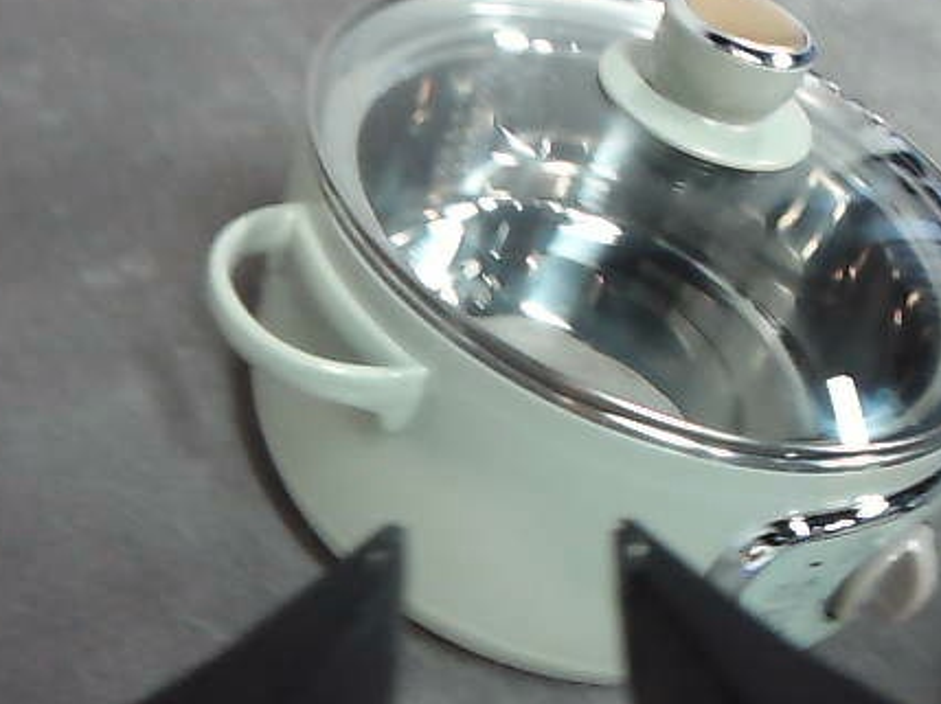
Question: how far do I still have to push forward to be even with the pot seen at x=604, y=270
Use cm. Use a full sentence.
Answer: Measured along the approach axis, the fingertips are short of the pot by 32.4 cm.

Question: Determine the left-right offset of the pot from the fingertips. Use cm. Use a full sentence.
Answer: The off-center distance of the pot from the gripper centerline is 4.3 cm right.

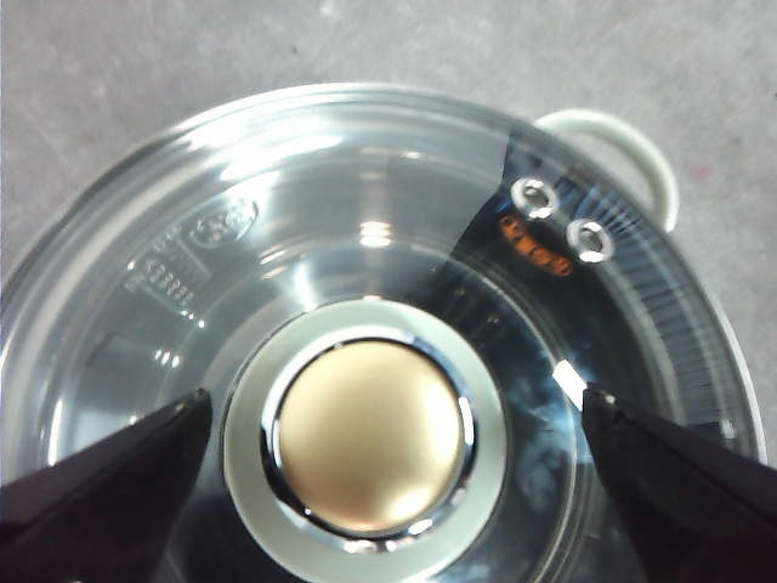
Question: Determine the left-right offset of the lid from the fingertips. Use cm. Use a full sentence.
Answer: The off-center distance of the lid from the gripper centerline is 0.6 cm left.

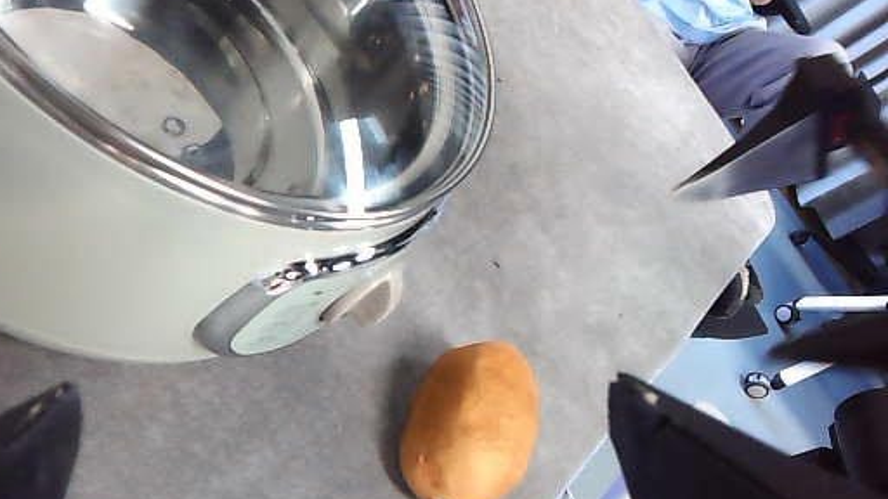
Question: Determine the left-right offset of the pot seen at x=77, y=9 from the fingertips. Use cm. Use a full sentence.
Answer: The off-center distance of the pot from the gripper centerline is 13.3 cm left.

